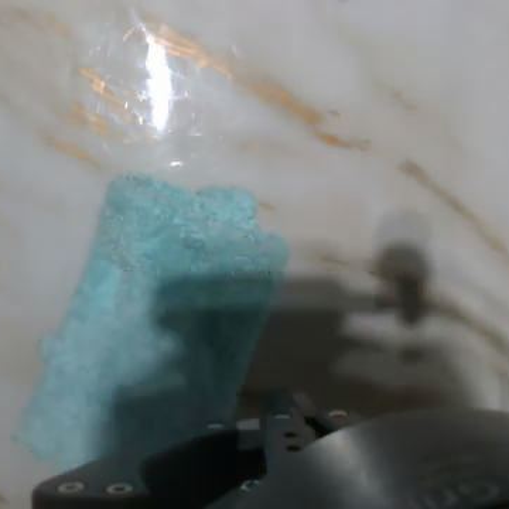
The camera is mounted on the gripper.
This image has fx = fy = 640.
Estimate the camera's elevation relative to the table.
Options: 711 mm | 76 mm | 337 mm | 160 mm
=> 337 mm
